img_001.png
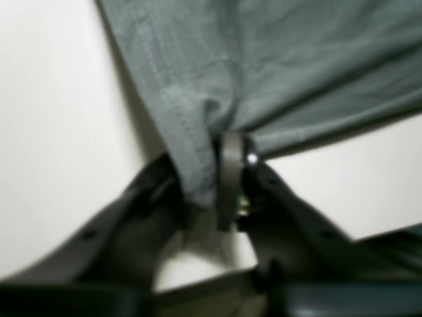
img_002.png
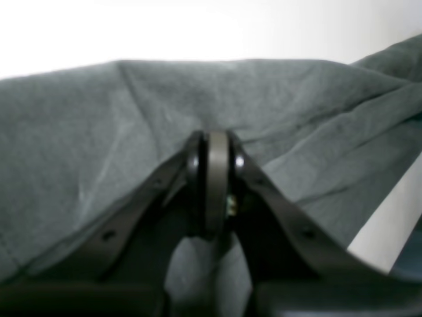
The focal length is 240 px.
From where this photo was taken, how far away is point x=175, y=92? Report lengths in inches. 4.2 inches.
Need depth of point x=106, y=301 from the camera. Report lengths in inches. 1.5 inches.
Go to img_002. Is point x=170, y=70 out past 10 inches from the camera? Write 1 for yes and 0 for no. 0
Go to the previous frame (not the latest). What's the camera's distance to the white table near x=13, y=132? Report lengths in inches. 3.7 inches.
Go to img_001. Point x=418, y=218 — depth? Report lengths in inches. 5.2 inches.
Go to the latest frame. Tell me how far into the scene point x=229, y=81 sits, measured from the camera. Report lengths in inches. 4.7 inches.
